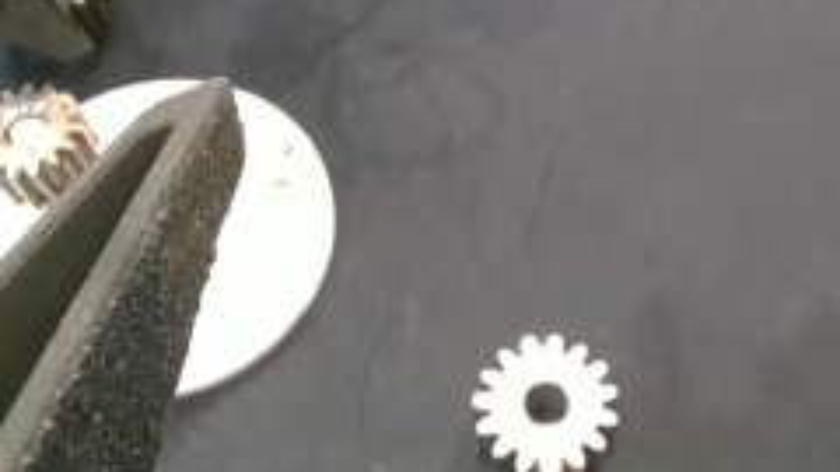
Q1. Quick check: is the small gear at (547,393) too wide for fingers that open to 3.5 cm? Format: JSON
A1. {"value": true}

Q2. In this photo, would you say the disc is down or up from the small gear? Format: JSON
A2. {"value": "up"}

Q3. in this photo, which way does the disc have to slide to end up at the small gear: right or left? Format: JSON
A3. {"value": "right"}

